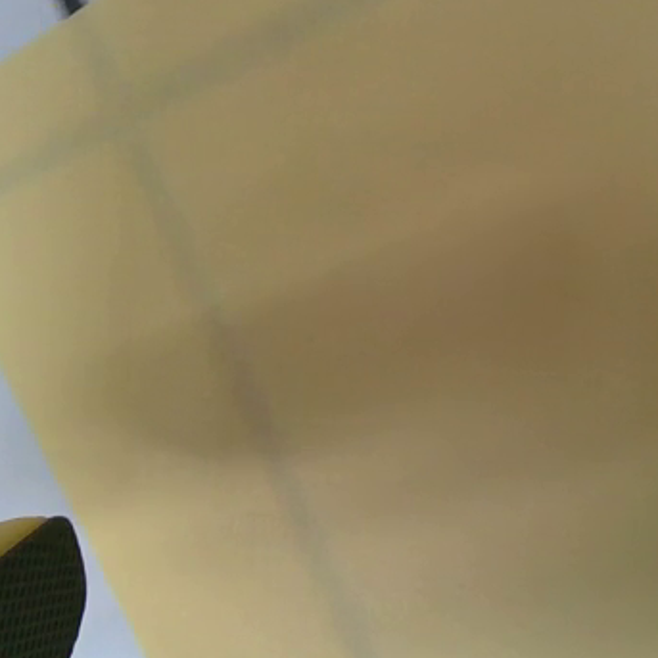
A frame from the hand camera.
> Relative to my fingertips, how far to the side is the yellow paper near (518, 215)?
1 cm right.
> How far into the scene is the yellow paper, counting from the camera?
Approximately 9 cm.
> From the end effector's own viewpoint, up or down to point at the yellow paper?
Up.
